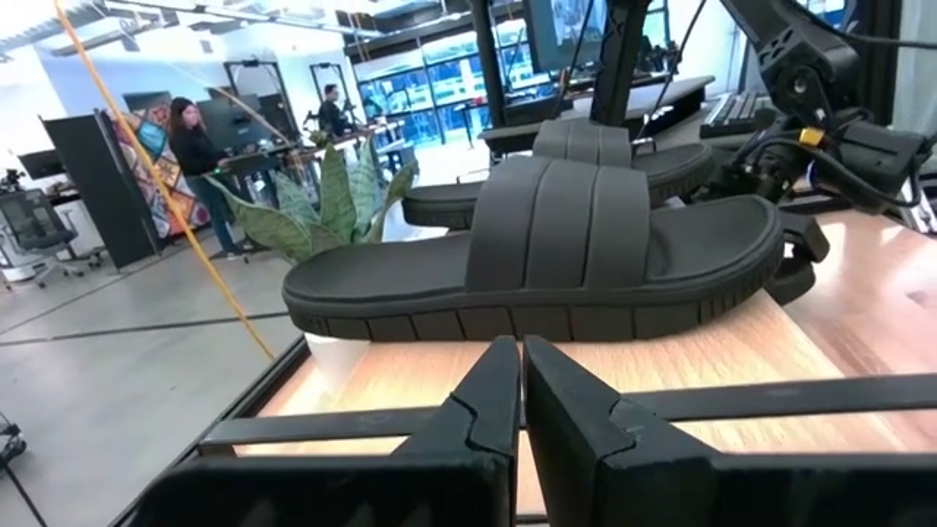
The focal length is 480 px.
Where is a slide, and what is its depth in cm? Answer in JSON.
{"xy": [577, 265], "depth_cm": 19.2}
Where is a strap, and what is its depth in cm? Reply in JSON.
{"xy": [574, 139], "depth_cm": 37.4}
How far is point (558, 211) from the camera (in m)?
0.20
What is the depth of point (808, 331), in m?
0.42
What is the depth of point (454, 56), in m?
4.38
